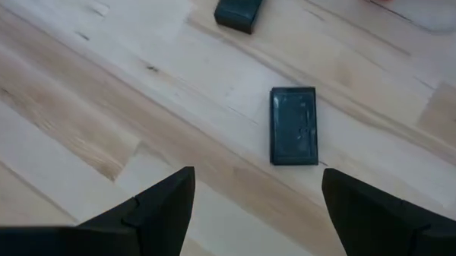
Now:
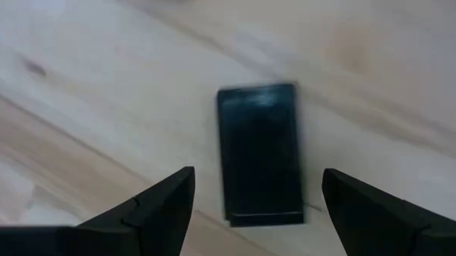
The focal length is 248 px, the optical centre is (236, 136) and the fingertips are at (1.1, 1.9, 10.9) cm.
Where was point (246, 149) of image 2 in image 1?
[286, 122]
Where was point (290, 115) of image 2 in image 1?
[312, 105]
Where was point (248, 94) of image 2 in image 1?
[289, 91]
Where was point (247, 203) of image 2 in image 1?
[285, 151]
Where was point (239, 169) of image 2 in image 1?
[281, 132]
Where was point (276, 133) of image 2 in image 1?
[304, 114]
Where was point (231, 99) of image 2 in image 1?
[279, 93]
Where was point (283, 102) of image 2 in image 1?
[309, 97]
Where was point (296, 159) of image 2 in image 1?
[315, 128]
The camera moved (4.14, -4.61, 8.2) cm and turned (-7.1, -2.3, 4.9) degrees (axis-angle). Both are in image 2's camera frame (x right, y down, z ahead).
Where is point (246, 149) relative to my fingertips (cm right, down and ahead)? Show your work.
Same point in image 1: (286, 122)
Lens distortion: small
Without the rotation = (286, 122) rotated by (7.1, 2.3, -4.9) degrees = (295, 86)
Disparity in y = 86 - 149 = -63 px
Pixels from centre = 86 - 136 = -50 px
Depth = (focal length * move down - pixels from centre * move ahead) / disparity = (248 * (-4.61) - (-50) * 8.2) / (-63) = (-1143.28 - (-410)) / (-63) = -733.28 / (-63) = 11.6 cm
Right of the camera = (x - centre x) * depth / focal length = (246 - 236) * 11.6 / 248 = 0.5 cm
Down from the camera = (y - centre y) * depth / focal length = (149 - 136) * 11.6 / 248 = 0.6 cm
From the fingertips = (right, down, depth) - fingertips = (0.5, 0.6, 11.6) - (1.1, 1.9, 10.9) = (-0.6, -1.3, 0.7) cm
Between the fingers? maybe
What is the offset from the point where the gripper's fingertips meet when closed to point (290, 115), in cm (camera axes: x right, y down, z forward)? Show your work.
Same point in image 1: (312, 105)
Lens distortion: small
Without the rotation = (312, 105) rotated by (7.1, 2.3, -4.9) degrees = (321, 65)
Disparity in y = 65 - 115 = -50 px
Pixels from centre = 65 - 136 = -71 px
Depth = (focal length * move down - pixels from centre * move ahead) / disparity = (248 * (-4.61) - (-71) * 8.2) / (-50) = (-1143.28 - (-582.2)) / (-50) = -561.08 / (-50) = 11.2 cm
Right of the camera = (x - centre x) * depth / focal length = (290 - 236) * 11.2 / 248 = 2.4 cm
Down from the camera = (y - centre y) * depth / focal length = (115 - 136) * 11.2 / 248 = -0.9 cm
From the fingertips = (right, down, depth) - fingertips = (2.4, -0.9, 11.2) - (1.1, 1.9, 10.9) = (1.3, -2.8, 0.3) cm
Between the fingers? no
